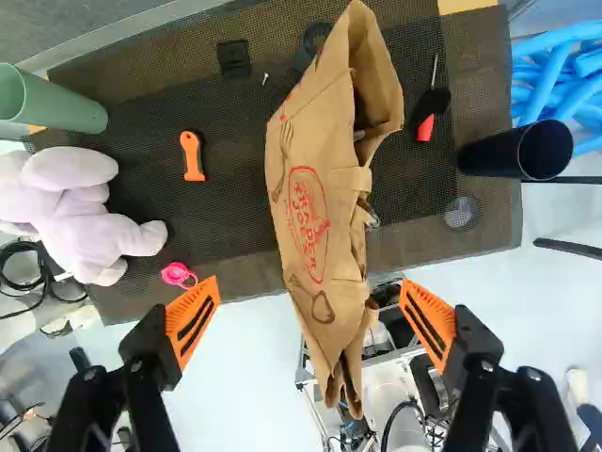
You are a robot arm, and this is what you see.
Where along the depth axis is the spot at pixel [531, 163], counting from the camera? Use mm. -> Approximately 370 mm.
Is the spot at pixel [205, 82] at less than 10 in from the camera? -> no
